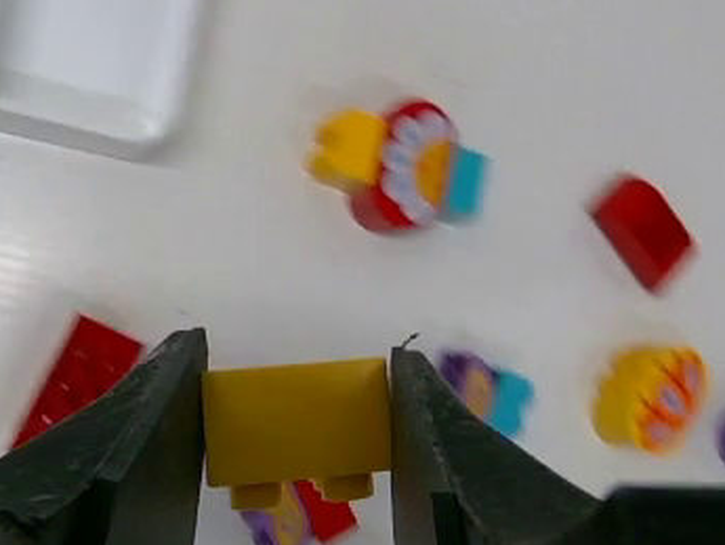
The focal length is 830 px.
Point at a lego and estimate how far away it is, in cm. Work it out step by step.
Pixel: (633, 211)
Edge pixels: (611, 185), (673, 270)
Apparent size = √((673 - 611)² + (270 - 185)²) = 105 px
Physical size ≈ 5.8 cm
Distance from the camera = focal length × physical size / apparent size = 830 × 5.8 / 105 = 45.8 cm
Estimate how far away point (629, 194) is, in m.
0.455
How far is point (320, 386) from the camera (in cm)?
14.5
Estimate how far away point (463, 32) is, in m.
0.442
